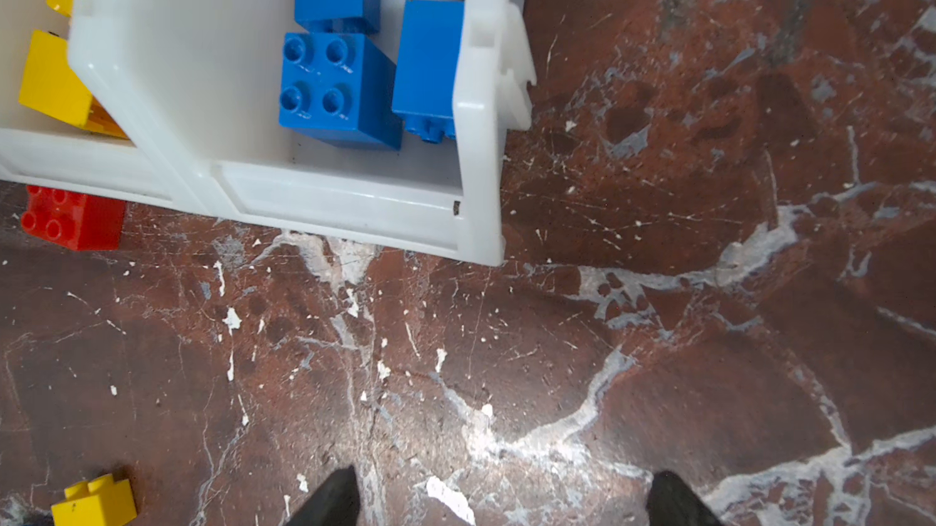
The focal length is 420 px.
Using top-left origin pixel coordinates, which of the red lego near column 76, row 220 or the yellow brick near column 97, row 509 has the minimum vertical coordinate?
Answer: the red lego
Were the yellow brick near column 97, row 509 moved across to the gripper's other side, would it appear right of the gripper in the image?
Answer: yes
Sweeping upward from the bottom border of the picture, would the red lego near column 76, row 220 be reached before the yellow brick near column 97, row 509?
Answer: no
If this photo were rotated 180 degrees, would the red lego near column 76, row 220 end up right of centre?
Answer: yes
